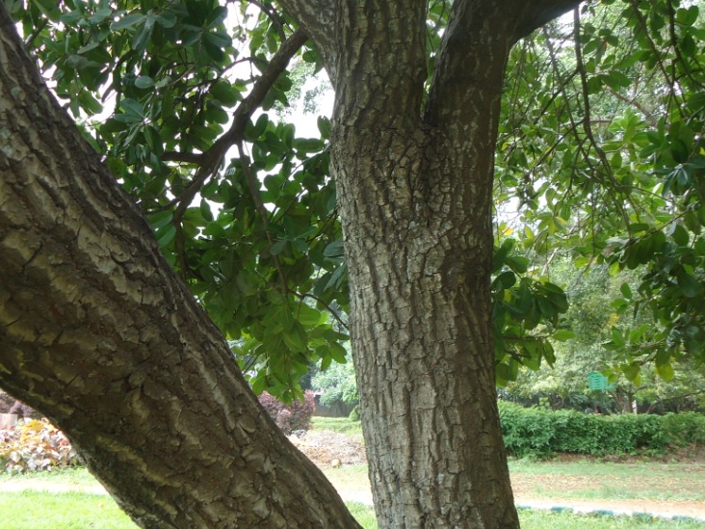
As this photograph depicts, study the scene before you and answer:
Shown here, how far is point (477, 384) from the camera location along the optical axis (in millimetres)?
1752

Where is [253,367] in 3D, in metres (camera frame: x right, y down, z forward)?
(-0.44, 0.46, 3.17)

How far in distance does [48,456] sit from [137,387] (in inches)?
486

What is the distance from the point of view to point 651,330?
3.72 metres

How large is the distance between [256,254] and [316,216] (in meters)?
0.33

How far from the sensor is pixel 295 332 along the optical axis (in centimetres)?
262

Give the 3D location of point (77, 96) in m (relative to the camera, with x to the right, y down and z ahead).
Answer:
(-1.00, -0.61, 2.59)

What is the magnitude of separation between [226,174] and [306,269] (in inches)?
19.2

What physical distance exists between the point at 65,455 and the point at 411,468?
471 inches

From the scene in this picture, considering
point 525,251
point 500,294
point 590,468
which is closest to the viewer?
point 500,294

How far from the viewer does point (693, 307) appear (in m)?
3.00

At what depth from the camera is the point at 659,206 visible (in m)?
4.96

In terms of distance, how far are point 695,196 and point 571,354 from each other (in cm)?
1100

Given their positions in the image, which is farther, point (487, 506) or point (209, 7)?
point (209, 7)

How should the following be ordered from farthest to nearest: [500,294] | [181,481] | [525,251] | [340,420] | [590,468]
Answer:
[340,420] → [590,468] → [525,251] → [500,294] → [181,481]

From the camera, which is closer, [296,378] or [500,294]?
[500,294]

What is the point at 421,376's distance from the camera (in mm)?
1737

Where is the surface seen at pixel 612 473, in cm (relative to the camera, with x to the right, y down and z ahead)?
(462, 373, 1285)

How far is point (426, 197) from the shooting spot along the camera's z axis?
5.95 ft

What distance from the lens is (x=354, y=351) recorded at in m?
1.89

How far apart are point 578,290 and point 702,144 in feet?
26.8

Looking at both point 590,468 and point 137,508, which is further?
point 590,468

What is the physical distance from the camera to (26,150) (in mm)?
927
